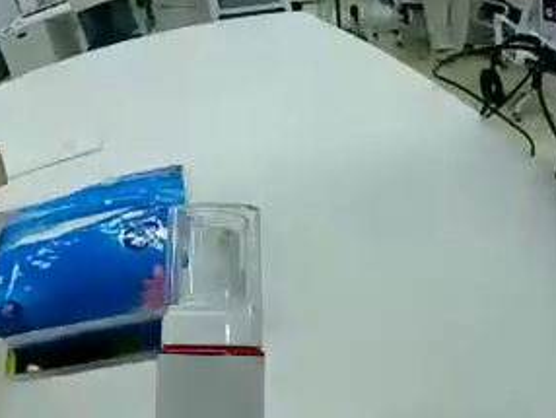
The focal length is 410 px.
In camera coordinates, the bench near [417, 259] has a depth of 269mm.
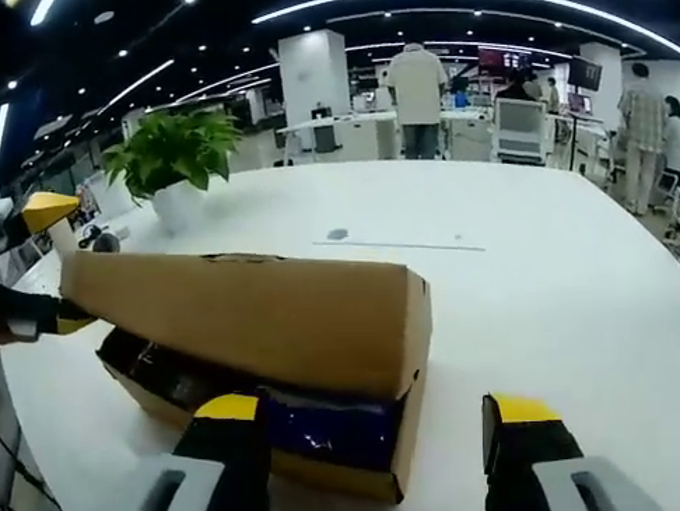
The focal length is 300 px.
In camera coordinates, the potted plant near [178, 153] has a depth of 589mm.
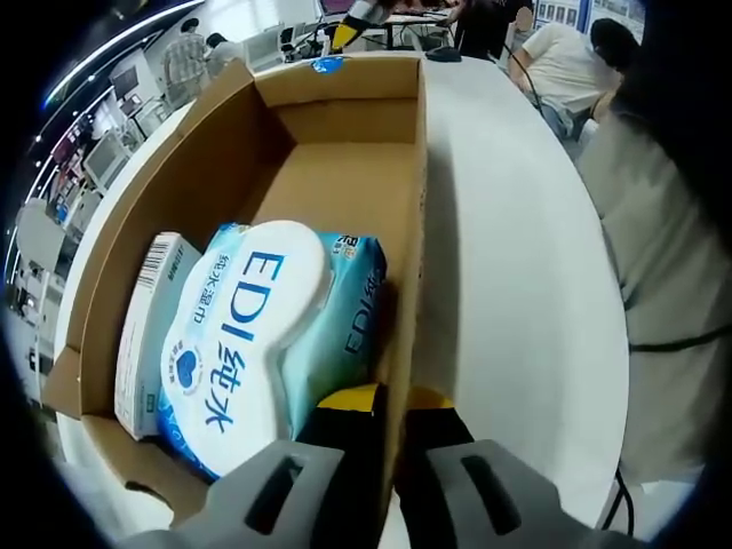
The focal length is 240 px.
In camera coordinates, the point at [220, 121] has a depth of 127mm.
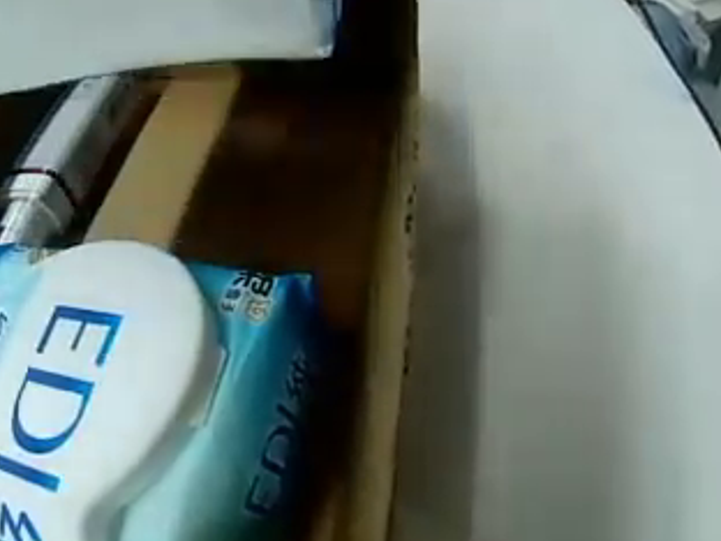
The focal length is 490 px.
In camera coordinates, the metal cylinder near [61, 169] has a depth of 156mm.
